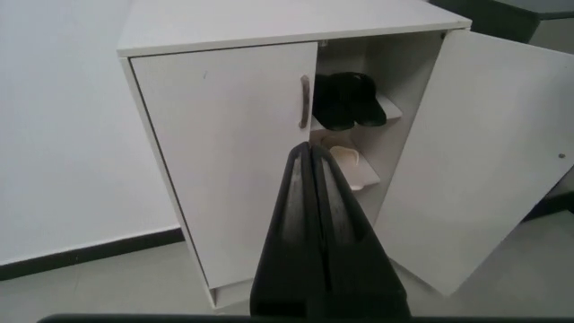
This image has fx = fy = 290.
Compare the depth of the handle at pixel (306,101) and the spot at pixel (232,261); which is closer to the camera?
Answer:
the handle at pixel (306,101)
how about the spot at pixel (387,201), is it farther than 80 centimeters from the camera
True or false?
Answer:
false
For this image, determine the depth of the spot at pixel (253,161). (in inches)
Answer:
18.4 inches
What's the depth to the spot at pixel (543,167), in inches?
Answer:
16.9 inches
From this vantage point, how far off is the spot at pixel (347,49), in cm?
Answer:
66.2 centimeters
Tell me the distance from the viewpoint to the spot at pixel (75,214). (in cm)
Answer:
75.6 centimeters
